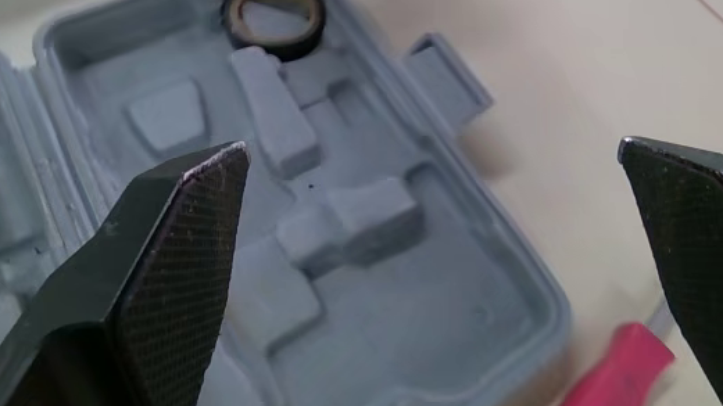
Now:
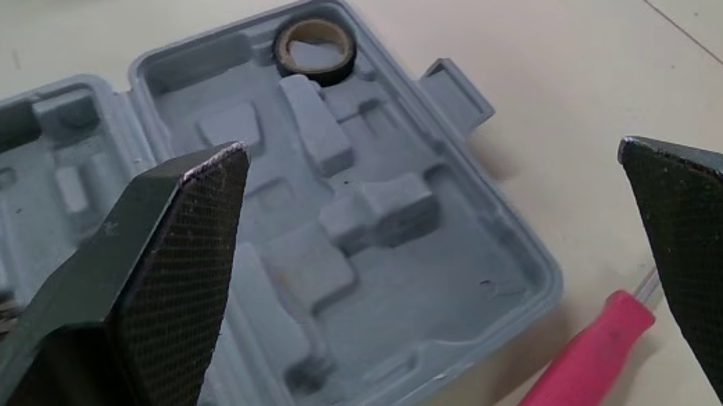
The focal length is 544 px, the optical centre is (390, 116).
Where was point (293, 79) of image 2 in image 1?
[247, 53]
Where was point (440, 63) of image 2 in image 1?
[428, 38]
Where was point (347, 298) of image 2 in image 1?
[312, 335]
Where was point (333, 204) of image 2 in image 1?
[295, 217]
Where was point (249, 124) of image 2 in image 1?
[191, 109]
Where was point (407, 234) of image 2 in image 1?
[384, 252]
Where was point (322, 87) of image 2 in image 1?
[283, 63]
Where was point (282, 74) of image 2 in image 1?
[233, 45]
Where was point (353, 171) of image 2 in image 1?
[319, 171]
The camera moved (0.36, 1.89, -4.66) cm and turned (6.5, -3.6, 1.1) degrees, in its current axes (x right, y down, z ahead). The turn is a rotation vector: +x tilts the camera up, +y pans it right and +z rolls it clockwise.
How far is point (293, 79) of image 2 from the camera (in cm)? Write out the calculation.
Match in image 1: (247, 53)
Lens distortion: small
Corrected for the turn = (247, 53) rotated by (-6.5, 3.6, -1.1) degrees = (283, 118)
Parallax in y = 118 - 79 = 39 px
Pixels from centre = 118 - 116 = 2 px
Depth = (focal length * move down - pixels from centre * move ahead) / parallax = (544 * 1.89 - 2 * (-4.66)) / 39 = (1028.16 - (-9.32)) / 39 = 1037.48 / 39 = 26.6 cm
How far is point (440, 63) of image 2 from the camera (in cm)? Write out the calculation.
Match in image 1: (428, 38)
Lens distortion: small
Corrected for the turn = (428, 38) rotated by (-6.5, 3.6, -1.1) degrees = (461, 99)
Parallax in y = 99 - 63 = 36 px
Pixels from centre = 99 - 116 = -17 px
Depth = (focal length * move down - pixels from centre * move ahead) / parallax = (544 * 1.89 - (-17) * (-4.66)) / 36 = (1028.16 - 79.22) / 36 = 948.94 / 36 = 26.4 cm
